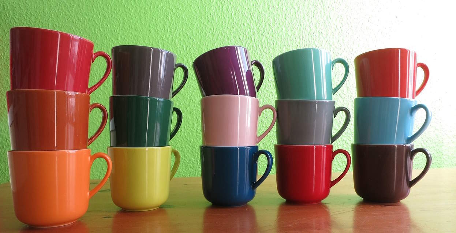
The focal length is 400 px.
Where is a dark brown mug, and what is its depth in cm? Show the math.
Position in the image: (385, 170)
Edge pixels: (353, 175), (430, 165)
Apparent size = sqrt((430 - 353)**2 + (175 - 165)**2) = 78 px
Physical size ~ 11.7 cm
Depth = focal length * physical size / apparent size = 400 * 11.7 / 78 = 60.0 cm
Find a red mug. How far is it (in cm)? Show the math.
Position in the image: (52, 60)
Edge pixels: (9, 52), (109, 71)
Apparent size = sqrt((109 - 9)**2 + (71 - 52)**2) = 102 px
Physical size ~ 12.3 cm
Depth = focal length * physical size / apparent size = 400 * 12.3 / 102 = 48.2 cm
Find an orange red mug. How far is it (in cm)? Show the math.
Position in the image: (52, 185)
Edge pixels: (13, 196), (111, 168)
Apparent size = sqrt((111 - 13)**2 + (196 - 168)**2) = 102 px
Physical size ~ 12.3 cm
Depth = focal length * physical size / apparent size = 400 * 12.3 / 102 = 48.2 cm
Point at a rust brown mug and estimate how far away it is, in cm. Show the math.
Position in the image: (51, 119)
Edge pixels: (8, 117), (105, 122)
Apparent size = sqrt((105 - 8)**2 + (122 - 117)**2) = 97 px
Physical size ~ 11.8 cm
Depth = focal length * physical size / apparent size = 400 * 11.8 / 97 = 48.7 cm
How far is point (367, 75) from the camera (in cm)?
61.5
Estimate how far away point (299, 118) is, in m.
0.594
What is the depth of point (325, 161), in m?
0.602
